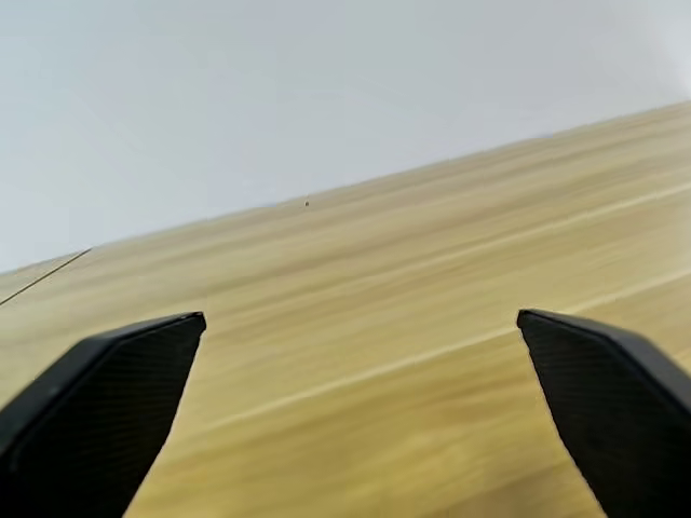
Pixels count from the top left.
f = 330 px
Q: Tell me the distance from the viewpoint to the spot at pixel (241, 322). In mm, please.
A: It's 249 mm away.
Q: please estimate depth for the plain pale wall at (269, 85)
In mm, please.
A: That's 475 mm.
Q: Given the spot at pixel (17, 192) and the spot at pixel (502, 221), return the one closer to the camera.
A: the spot at pixel (502, 221)
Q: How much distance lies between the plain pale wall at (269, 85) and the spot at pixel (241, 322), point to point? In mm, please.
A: Best guess: 389 mm.
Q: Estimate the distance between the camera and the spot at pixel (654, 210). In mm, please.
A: 282 mm from the camera.
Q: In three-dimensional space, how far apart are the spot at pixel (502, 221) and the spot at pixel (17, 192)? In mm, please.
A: Somewhere around 665 mm.
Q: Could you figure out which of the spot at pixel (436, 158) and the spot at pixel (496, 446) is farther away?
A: The spot at pixel (436, 158), it's more distant.
